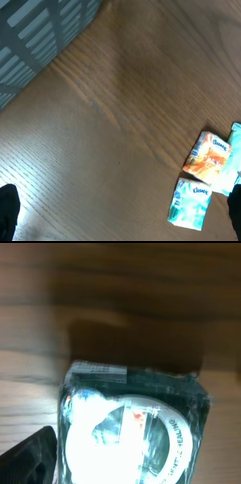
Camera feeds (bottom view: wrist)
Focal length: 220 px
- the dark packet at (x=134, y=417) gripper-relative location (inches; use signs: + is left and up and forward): [0.2, 0.8, -0.3]
